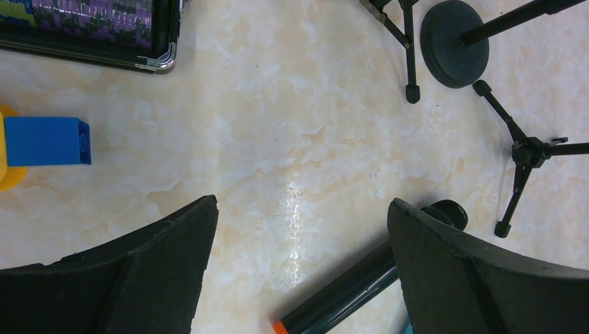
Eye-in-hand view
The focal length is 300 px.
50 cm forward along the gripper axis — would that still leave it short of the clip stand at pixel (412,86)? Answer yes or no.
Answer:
no
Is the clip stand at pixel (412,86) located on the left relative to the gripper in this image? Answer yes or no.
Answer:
no
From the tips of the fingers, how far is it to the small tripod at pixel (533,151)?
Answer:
I estimate 40.0 cm.
